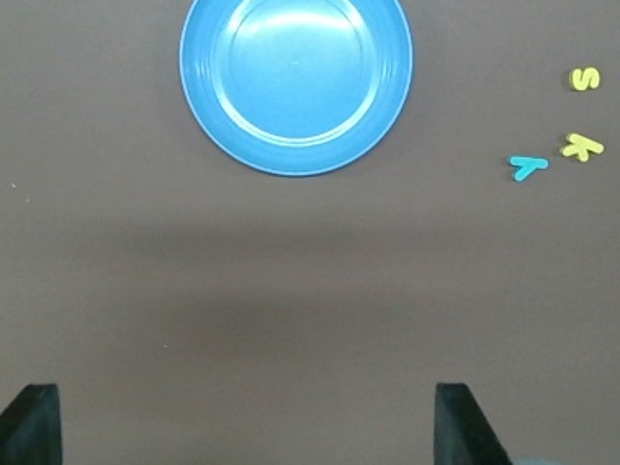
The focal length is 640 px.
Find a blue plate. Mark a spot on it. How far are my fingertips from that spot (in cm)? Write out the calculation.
Where the fingertips would meet: pixel (249, 397), depth ~ 16.4 cm
Blue plate: pixel (296, 40), depth ~ 55.2 cm
Forward = object depth - fingertip depth = 55.2 - 16.4 = 38.8 cm
Right of the fingertips ~ 1.7 cm
Down from the fingertips ~ -16.5 cm
Straight-line distance = sqrt(forward**2 + right**2 + down**2) = sqrt(38.8**2 + 1.7**2 + (-16.5)**2) = 42.2 cm
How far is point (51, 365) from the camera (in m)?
0.591
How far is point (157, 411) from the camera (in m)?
0.597
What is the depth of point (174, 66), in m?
0.562
